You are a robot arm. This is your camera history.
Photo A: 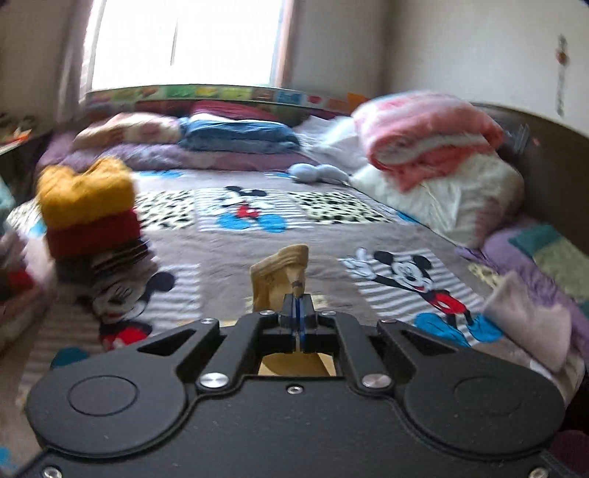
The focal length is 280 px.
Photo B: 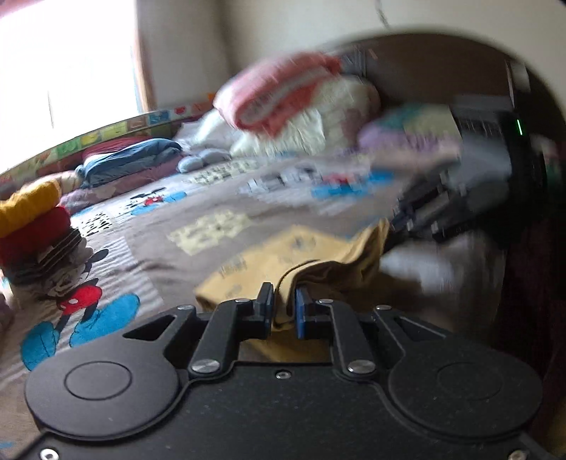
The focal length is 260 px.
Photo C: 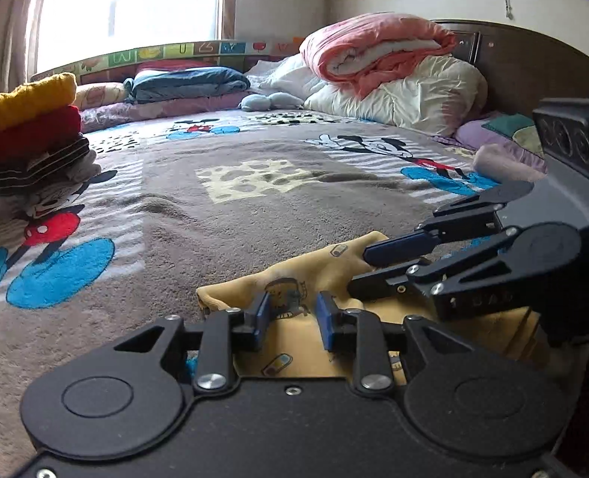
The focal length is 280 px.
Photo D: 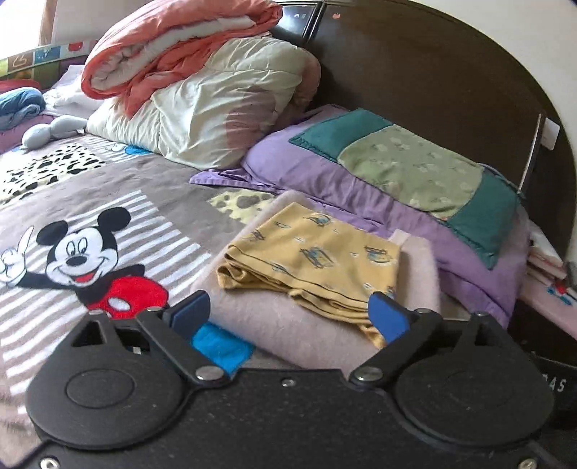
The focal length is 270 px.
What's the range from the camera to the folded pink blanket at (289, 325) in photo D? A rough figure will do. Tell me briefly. Close to 8in.
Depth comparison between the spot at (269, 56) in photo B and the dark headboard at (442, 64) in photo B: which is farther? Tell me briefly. The spot at (269, 56) in photo B sits farther back.
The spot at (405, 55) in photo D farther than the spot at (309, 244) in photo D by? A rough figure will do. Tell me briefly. Approximately 10in.
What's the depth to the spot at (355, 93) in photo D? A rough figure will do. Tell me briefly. I'd say 25in.
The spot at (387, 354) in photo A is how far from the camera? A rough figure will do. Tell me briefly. The spot at (387, 354) in photo A sits about 3in away.
